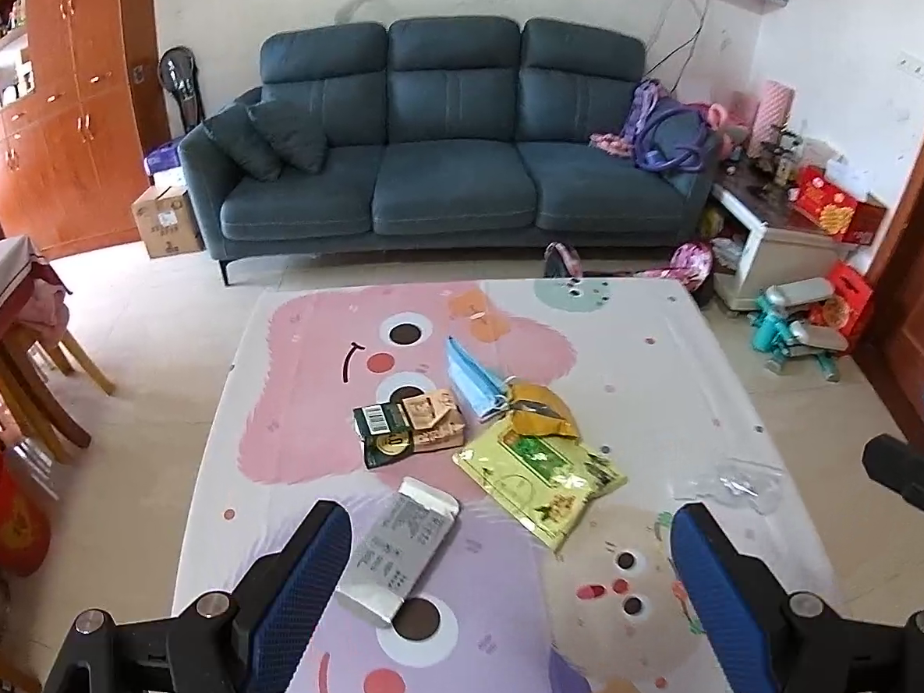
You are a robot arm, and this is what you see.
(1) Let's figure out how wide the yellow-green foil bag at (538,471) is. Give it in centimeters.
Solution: roughly 12.1 cm
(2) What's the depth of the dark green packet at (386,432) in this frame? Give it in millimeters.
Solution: roughly 440 mm
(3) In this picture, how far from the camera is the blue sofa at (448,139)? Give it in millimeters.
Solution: roughly 1932 mm
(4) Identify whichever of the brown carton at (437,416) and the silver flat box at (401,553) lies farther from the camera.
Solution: the brown carton
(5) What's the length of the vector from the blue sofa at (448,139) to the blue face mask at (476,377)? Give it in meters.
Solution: roughly 1.768 m
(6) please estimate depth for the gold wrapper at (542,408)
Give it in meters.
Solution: roughly 0.478 m
